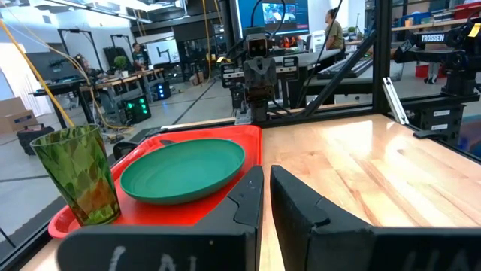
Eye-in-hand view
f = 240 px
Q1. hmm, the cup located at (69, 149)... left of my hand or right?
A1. Left.

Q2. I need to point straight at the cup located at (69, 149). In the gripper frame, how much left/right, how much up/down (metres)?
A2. Left by 0.255 metres, then down by 0.076 metres.

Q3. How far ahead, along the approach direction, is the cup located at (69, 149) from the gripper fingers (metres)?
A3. About 0.217 metres.

